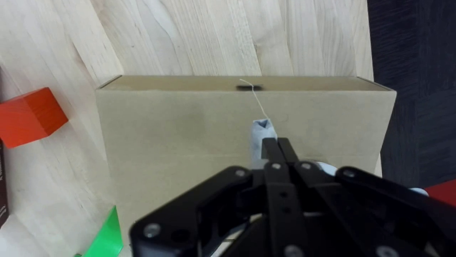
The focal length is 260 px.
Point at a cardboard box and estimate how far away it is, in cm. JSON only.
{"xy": [176, 120], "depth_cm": 27.6}
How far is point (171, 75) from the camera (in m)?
0.341
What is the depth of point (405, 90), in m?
1.355
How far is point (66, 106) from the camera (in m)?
0.345
